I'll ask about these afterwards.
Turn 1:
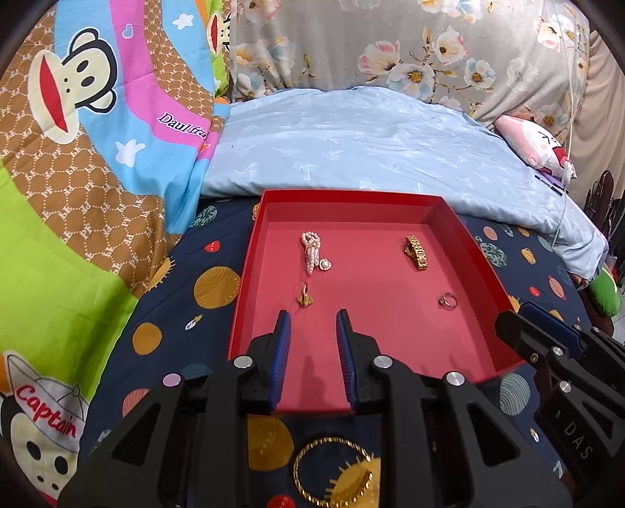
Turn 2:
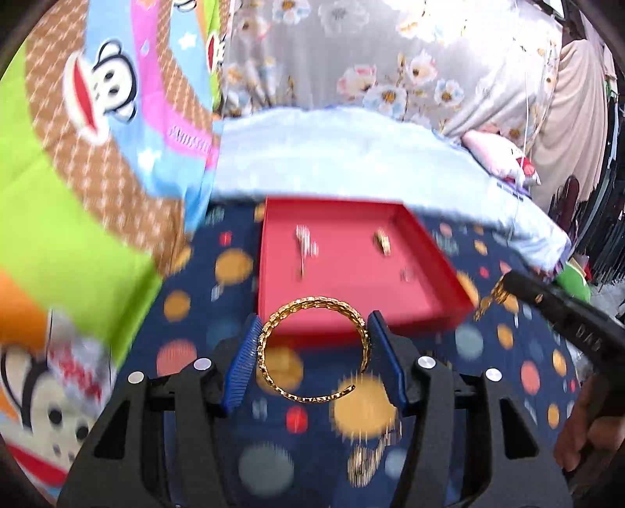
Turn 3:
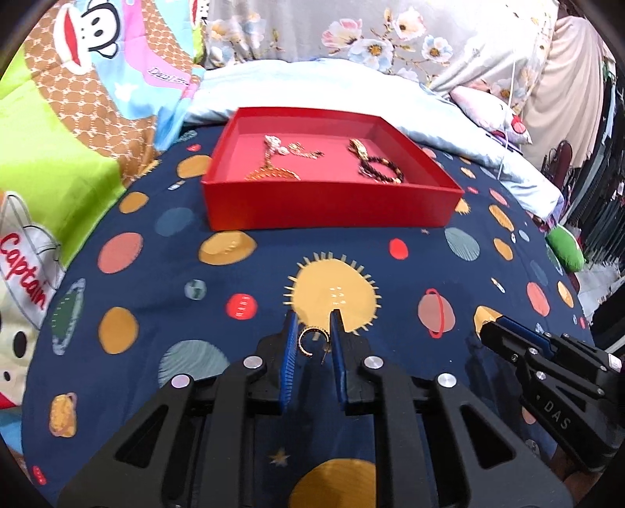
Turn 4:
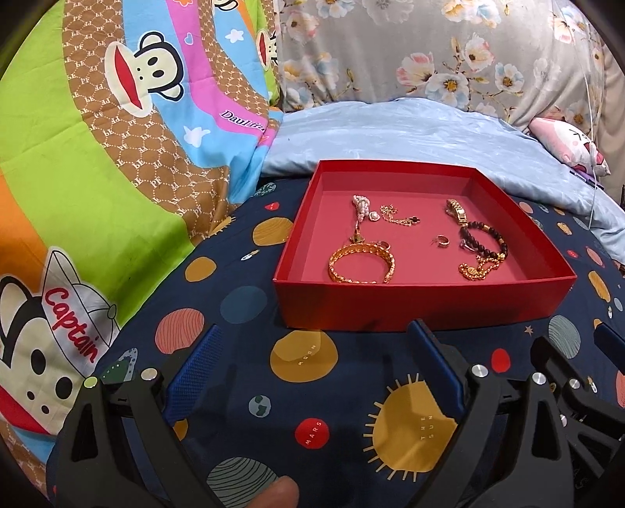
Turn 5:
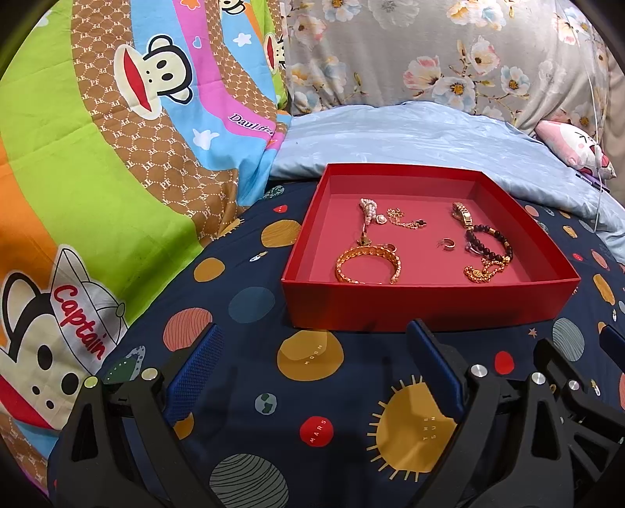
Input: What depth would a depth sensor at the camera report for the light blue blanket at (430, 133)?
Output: 569 mm
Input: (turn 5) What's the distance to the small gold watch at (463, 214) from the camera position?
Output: 257 mm
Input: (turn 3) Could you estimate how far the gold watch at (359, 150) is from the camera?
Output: 324 mm
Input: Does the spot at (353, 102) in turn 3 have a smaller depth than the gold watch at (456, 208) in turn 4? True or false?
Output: false
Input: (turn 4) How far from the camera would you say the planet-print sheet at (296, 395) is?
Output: 130 mm
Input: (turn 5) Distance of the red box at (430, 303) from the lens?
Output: 134 mm
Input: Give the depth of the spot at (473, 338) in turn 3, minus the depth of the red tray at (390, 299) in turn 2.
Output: -143 mm
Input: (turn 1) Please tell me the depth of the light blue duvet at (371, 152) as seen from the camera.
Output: 422 mm
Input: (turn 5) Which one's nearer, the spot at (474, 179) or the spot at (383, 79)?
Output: the spot at (474, 179)
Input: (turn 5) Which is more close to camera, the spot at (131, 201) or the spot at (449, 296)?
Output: the spot at (449, 296)
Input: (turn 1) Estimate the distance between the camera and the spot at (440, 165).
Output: 414 mm
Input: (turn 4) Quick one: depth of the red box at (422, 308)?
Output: 137 mm
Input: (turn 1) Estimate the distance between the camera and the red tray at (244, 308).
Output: 183 mm
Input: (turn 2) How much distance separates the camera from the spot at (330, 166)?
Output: 531 mm
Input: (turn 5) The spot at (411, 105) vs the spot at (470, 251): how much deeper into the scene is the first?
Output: 659 mm
